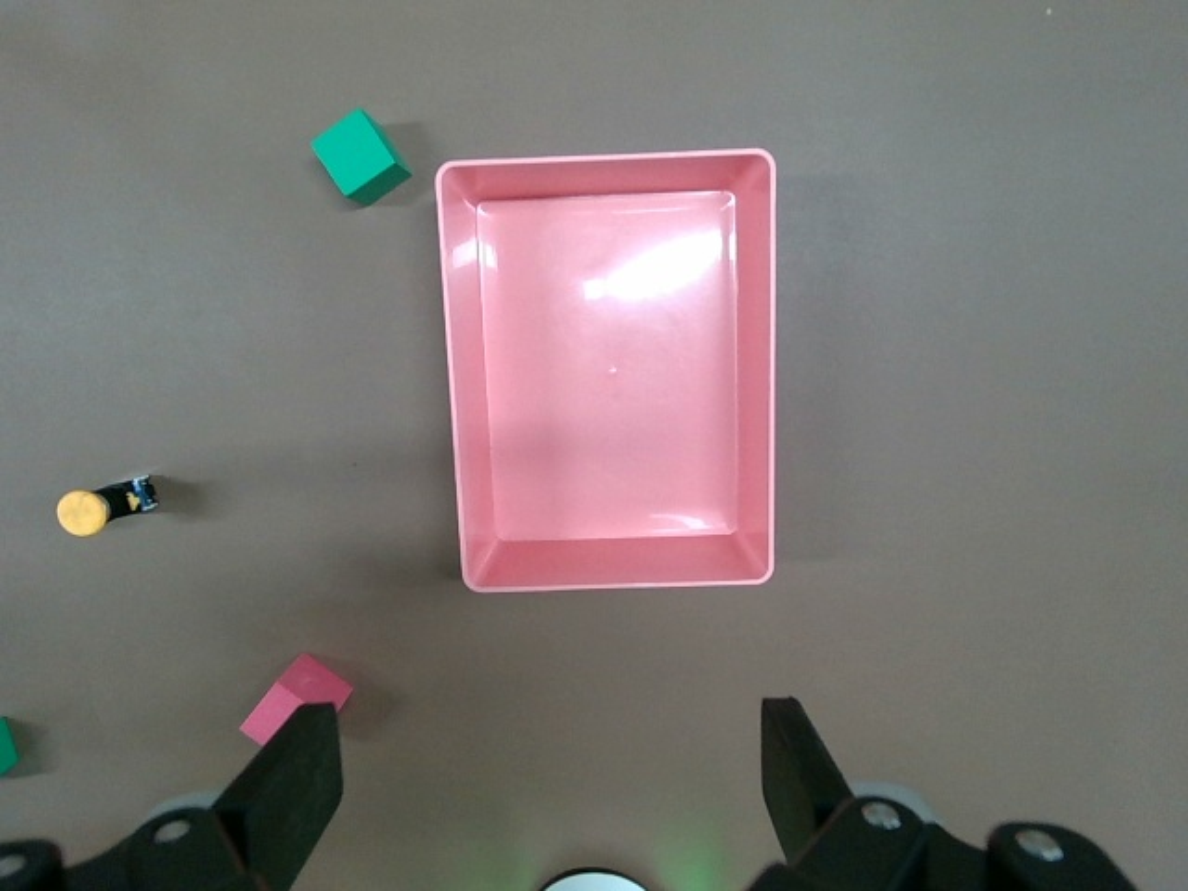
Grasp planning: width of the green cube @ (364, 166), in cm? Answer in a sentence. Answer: The green cube @ (364, 166) has a width of 5 cm.
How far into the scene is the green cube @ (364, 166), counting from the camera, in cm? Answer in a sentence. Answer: The green cube @ (364, 166) appears at a camera distance of 56 cm.
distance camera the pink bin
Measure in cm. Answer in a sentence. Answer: The camera is separated from the pink bin by 61 cm.
